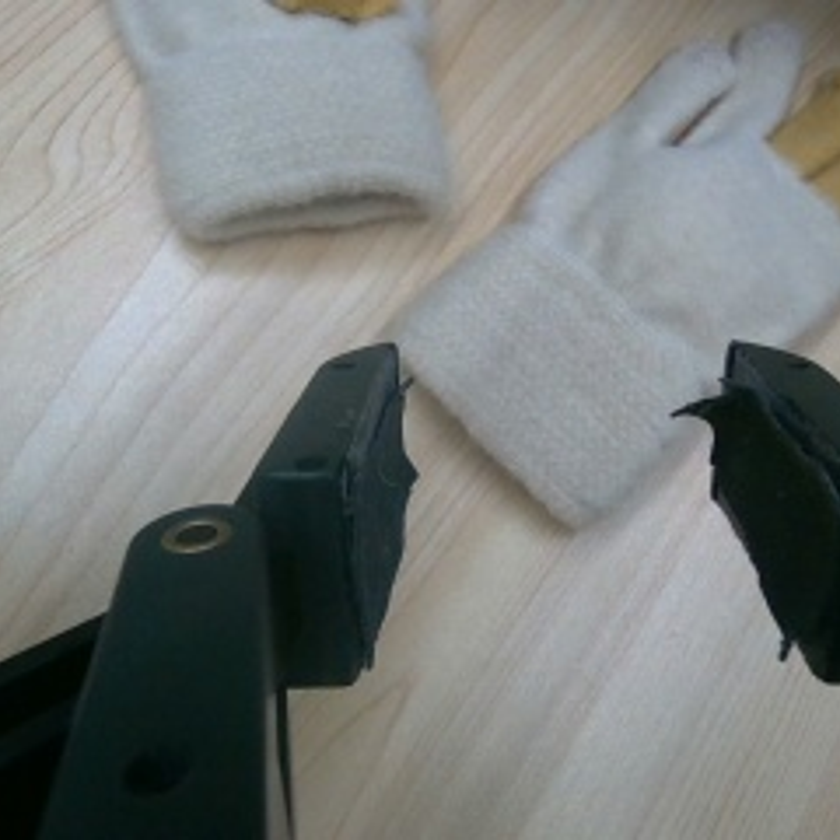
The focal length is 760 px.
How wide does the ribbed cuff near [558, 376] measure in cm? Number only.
7.4
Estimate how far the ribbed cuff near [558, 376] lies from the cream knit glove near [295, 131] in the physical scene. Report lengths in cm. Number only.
9.5
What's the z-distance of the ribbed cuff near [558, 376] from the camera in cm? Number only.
19.5
